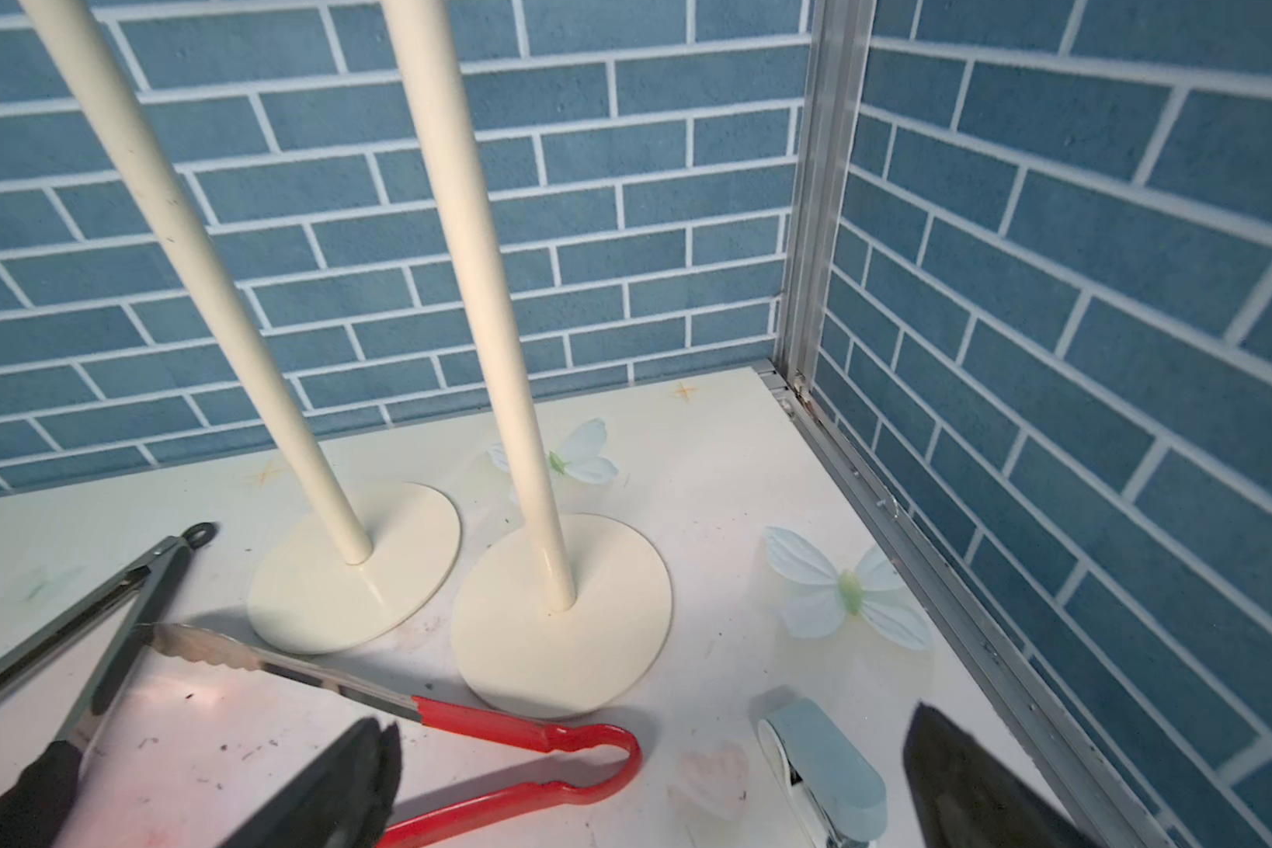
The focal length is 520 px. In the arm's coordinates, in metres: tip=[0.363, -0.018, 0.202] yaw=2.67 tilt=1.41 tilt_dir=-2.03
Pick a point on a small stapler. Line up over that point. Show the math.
Small stapler: pixel (829, 780)
Spot straight below the gripper: below the picture
Offset right in the picture ≈ 0.072 m
Offset up in the picture ≈ 0.051 m
Picture right, in the arm's axes = (cos(yaw), sin(yaw)) = (cos(2.67), sin(2.67)) = (-0.891, 0.454)
Picture up, in the arm's axes = (-sin(yaw), cos(yaw)) = (-0.454, -0.891)
Move = offset right × picture right + offset up × picture up = 0.072 × (-0.891, 0.454) + 0.051 × (-0.454, -0.891) = (-0.087, -0.013) m
Target = tip + move = (0.363, -0.018) + (-0.087, -0.013) = (0.276, -0.031) m
Distance to move = √((-0.087)² + (-0.013)²) = 0.088 m
Lined up to begin with (within 0.02 m)? 0.088 ≥ 0.02, so no
